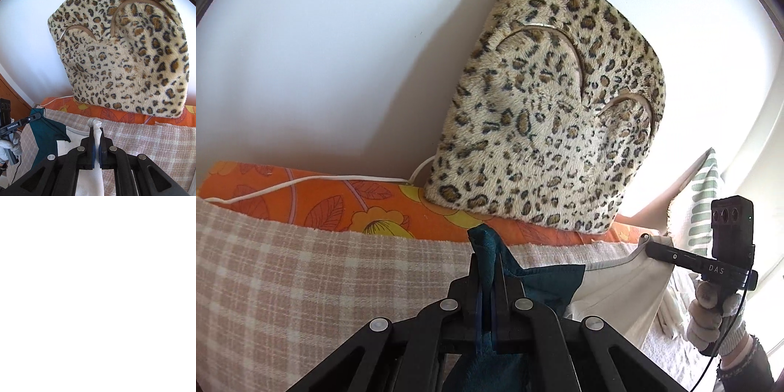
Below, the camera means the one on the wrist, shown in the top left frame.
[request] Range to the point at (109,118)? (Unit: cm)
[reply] Roughly 25.8 centimetres.
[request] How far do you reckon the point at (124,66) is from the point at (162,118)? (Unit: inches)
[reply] Close to 6.1 inches.
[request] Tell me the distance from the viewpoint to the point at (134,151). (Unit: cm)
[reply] 16.2 centimetres.
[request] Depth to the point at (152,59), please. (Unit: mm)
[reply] Its depth is about 155 millimetres.
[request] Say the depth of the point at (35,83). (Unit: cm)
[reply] Roughly 76.4 centimetres from the viewpoint.
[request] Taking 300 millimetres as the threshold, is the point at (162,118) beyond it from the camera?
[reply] No.
